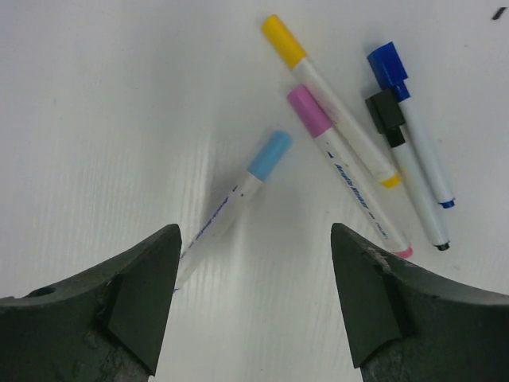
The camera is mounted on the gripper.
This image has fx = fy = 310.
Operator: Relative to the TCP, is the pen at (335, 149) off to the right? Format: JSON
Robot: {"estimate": true}
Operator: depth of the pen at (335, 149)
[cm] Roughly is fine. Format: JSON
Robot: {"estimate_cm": 18}
